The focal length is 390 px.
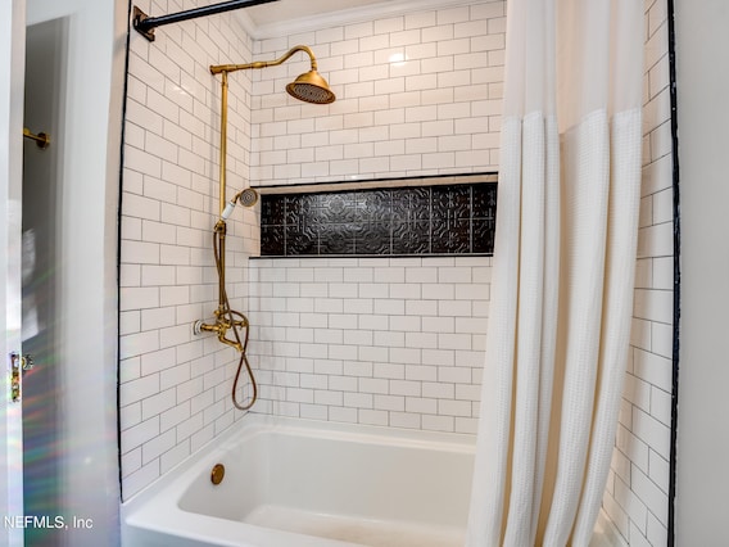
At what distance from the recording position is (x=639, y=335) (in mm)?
938

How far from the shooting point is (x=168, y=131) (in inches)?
57.1

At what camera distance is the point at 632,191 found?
872 millimetres

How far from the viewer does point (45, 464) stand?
1.24 meters

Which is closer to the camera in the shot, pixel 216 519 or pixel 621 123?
pixel 621 123

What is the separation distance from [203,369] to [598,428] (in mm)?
1466

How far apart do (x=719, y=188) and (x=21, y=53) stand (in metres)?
1.67

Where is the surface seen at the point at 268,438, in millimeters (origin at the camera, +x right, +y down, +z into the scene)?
(-488, 841, 1961)

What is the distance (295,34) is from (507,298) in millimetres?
1840

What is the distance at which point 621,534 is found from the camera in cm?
100

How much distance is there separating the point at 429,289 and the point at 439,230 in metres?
0.29

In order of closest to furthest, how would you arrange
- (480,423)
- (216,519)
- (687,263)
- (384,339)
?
(687,263), (480,423), (216,519), (384,339)

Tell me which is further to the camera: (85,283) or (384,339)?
(384,339)

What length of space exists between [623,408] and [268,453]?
1.60 m

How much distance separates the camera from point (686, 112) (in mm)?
794

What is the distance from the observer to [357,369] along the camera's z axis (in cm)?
194

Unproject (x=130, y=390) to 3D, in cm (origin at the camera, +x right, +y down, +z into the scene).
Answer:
(-77, 39, 127)

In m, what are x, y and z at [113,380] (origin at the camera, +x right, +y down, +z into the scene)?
(-0.79, 0.34, 1.21)

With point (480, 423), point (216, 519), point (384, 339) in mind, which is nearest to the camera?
point (480, 423)

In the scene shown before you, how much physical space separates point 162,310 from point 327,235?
880 mm

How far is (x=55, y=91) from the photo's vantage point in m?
1.24

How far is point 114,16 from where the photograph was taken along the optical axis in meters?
1.18
